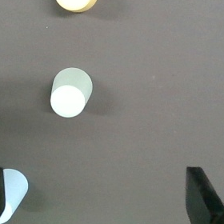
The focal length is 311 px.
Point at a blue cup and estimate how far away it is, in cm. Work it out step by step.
Pixel: (14, 192)
Edge pixels: (11, 217), (16, 170)
Apparent span = √((16 − 11)² + (217 − 170)²) = 47 px
Actual span ≈ 9.5 cm
Distance from the camera = focal length × actual span ÷ apparent span = 311 × 9.5 ÷ 47 = 62.9 cm
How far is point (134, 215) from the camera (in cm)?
66.4
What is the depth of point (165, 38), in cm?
57.6
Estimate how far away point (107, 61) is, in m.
0.584
